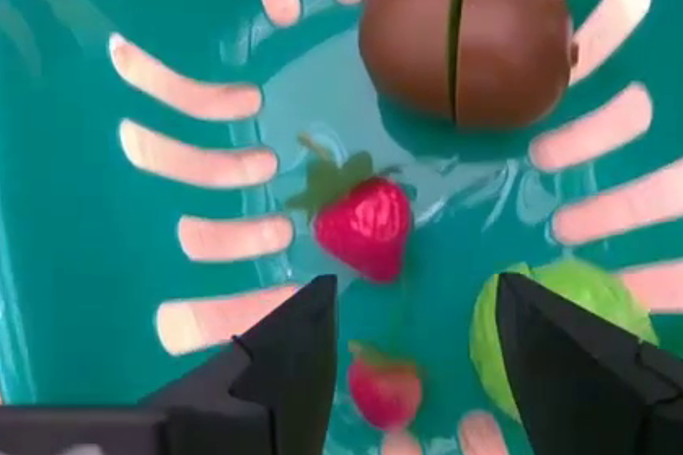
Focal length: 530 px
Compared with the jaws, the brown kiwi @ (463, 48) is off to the right.
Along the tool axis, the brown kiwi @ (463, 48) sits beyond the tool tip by 4.7 centimeters.
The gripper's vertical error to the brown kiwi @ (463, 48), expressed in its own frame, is 4.6 centimeters up.
